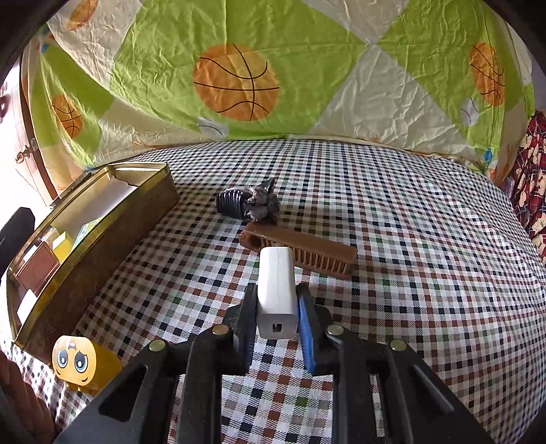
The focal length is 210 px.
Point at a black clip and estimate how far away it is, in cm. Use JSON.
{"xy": [247, 202], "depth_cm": 16.3}
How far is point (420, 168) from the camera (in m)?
0.296
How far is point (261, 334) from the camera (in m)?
0.104
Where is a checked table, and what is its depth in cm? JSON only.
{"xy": [410, 273], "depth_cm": 15.6}
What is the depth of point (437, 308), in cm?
12.7
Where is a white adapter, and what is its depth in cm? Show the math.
Position in the image: (276, 283)
Edges: (257, 293), (296, 293)
Size in the image = 296 − 257 = 39 px
Actual size ≈ 2.0 cm
Depth = focal length × actual size / size in the image = 210 × 2.0 / 39 = 10.8 cm
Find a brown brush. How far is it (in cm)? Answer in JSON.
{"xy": [317, 251], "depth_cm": 15.1}
